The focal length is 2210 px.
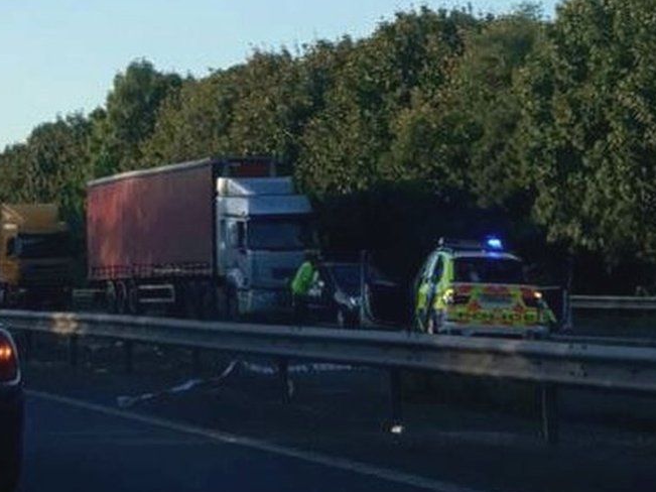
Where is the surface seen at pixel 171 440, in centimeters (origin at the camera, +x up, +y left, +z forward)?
(-149, 120, 1694)

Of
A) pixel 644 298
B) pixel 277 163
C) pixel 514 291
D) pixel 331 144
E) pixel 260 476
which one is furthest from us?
pixel 331 144

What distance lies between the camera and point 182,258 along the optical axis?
5139cm

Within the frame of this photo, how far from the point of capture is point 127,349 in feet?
87.1

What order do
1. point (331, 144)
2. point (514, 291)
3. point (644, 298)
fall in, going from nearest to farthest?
1. point (514, 291)
2. point (644, 298)
3. point (331, 144)

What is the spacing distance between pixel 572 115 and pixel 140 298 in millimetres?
12310

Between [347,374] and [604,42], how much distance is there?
34.1 m

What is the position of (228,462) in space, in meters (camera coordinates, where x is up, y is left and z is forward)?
(-1.48, 0.68, 15.14)

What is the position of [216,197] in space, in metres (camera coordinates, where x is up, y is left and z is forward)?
(1.09, 2.50, 49.47)

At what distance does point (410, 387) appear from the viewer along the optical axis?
2104 cm

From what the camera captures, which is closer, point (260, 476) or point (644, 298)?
point (260, 476)

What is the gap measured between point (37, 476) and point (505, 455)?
3209 mm

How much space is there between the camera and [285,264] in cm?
4814

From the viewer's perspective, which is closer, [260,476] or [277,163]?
[260,476]

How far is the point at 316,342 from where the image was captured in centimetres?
1960

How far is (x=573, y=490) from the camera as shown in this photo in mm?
13056

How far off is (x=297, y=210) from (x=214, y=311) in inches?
128

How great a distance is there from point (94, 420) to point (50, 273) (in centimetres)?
4633

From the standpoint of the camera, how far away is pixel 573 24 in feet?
194

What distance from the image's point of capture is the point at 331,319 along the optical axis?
42.7 metres

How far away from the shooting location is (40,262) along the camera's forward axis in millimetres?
65171

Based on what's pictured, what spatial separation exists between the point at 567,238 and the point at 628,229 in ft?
10.6
